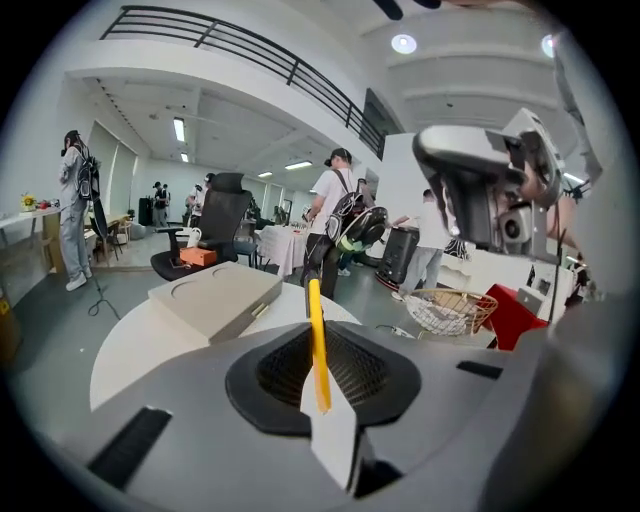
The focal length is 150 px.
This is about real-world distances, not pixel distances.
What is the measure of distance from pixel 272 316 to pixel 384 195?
4.27 m

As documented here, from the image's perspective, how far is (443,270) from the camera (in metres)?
2.81

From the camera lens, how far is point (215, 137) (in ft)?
9.13

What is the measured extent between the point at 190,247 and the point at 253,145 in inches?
145.56

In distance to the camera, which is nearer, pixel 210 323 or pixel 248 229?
pixel 210 323

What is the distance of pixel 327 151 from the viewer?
128.04 inches

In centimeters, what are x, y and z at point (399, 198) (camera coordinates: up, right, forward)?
(139.1, 205.4, 347.0)

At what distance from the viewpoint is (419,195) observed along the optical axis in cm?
312.3

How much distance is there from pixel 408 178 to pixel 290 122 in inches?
118.65

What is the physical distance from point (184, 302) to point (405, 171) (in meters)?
4.50

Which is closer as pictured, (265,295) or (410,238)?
(265,295)

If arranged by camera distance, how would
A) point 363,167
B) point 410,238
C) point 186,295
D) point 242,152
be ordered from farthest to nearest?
1. point 242,152
2. point 363,167
3. point 410,238
4. point 186,295

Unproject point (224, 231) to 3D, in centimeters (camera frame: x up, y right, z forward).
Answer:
(17.0, -75.1, 108.2)

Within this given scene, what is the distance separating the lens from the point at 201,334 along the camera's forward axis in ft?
0.51

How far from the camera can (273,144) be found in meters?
3.16

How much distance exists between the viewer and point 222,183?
3.585 ft

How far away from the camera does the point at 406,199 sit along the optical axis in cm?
334.9
